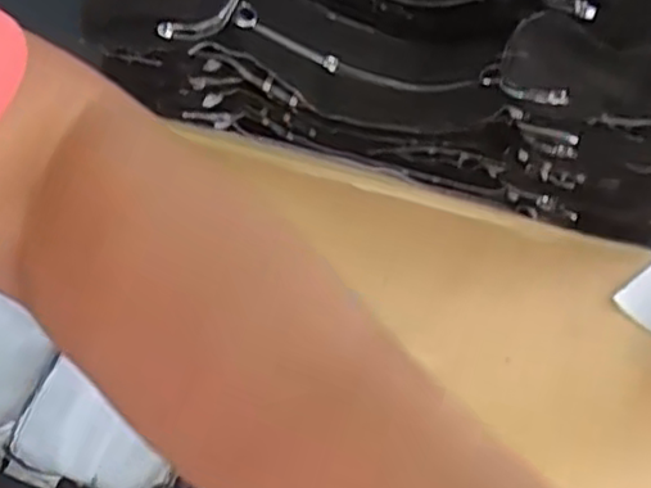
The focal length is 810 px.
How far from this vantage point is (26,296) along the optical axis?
261 mm

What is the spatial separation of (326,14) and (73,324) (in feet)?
1.890

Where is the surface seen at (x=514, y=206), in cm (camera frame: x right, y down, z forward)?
(16.0, -3.3, 71.1)

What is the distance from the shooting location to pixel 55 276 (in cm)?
24.6

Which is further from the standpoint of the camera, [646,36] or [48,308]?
[646,36]

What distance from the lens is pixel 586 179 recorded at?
0.668 m

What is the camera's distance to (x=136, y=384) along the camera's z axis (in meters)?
0.233

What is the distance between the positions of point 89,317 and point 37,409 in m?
0.321

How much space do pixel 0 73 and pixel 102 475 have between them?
341 millimetres

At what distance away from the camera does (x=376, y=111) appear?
2.345ft

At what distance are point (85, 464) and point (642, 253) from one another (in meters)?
0.460

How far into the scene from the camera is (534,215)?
708 millimetres

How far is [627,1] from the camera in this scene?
0.700 m

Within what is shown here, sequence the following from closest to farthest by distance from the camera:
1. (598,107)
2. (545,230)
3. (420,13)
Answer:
(598,107) < (545,230) < (420,13)

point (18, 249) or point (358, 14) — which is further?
point (358, 14)

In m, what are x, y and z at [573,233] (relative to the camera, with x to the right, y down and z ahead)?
(0.205, -0.010, 0.700)

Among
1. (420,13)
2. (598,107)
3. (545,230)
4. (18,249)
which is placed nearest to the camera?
(18,249)

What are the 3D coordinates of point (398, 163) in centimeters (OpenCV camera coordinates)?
(6.5, -7.2, 73.1)

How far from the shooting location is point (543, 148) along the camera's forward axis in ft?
2.186

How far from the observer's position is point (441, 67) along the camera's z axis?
29.18 inches

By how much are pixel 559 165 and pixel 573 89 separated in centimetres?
6.1

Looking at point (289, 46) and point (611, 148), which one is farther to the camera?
point (289, 46)

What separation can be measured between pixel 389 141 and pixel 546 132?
13.2 centimetres
